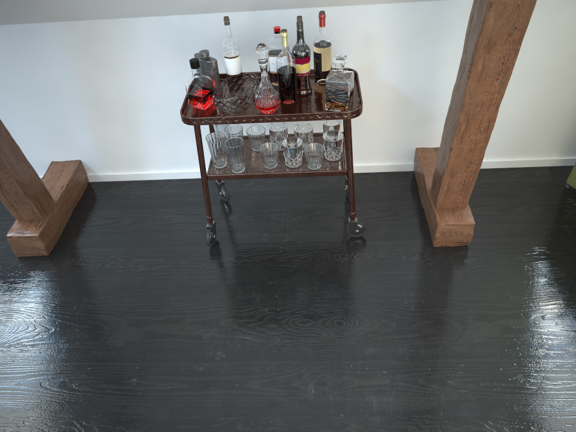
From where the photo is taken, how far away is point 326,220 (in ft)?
8.58

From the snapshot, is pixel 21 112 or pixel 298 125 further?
pixel 21 112

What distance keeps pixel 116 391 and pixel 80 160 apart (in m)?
1.49

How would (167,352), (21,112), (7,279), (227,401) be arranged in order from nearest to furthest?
(227,401), (167,352), (7,279), (21,112)

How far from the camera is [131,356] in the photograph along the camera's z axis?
6.80 feet

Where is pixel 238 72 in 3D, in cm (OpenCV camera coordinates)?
(-22, -63, 219)

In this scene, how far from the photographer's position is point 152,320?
221 centimetres

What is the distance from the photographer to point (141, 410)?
1895mm

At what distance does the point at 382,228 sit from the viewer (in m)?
2.54

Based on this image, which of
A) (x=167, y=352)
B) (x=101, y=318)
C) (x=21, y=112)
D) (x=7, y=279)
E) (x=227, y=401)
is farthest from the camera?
(x=21, y=112)

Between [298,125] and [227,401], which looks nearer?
[227,401]

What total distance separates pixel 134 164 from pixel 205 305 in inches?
43.5

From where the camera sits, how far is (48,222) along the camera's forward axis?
8.31ft

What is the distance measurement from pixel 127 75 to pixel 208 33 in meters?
0.49

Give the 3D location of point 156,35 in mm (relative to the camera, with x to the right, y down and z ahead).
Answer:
(-630, -865, 2395)

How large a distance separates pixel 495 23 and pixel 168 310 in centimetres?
172

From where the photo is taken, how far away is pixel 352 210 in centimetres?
238

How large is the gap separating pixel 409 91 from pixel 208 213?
3.90 ft

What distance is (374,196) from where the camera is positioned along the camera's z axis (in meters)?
2.73

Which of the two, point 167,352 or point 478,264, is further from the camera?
point 478,264

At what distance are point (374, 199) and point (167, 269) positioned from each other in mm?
1148

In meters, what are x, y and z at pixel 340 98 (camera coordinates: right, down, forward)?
(0.21, -0.47, 2.01)

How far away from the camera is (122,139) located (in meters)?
2.80
